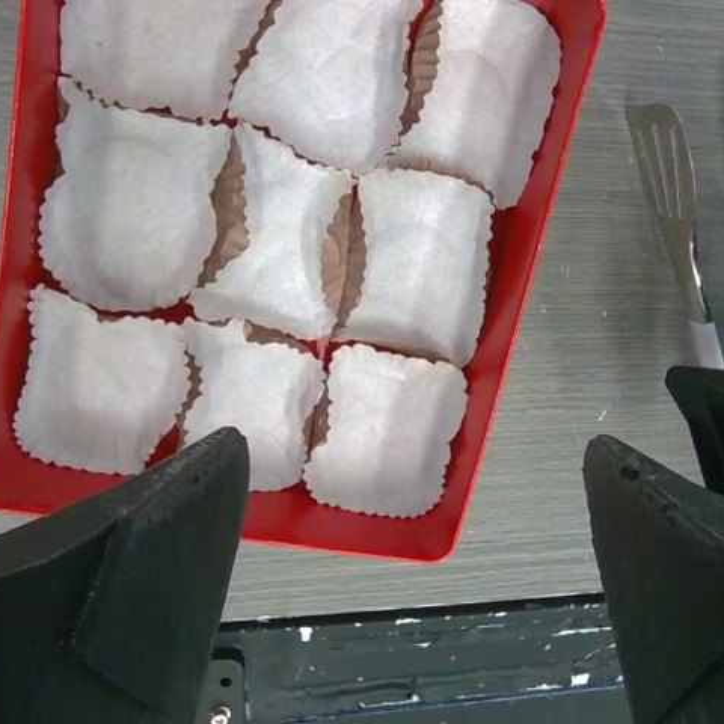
If the left and right halves of the photo were swapped, would the part of the red box near <18, 483> end up in the right half? Yes.
Assuming x increases rightward, does the red box near <18, 483> have a larger x-coordinate than the image's centre pixel? No.
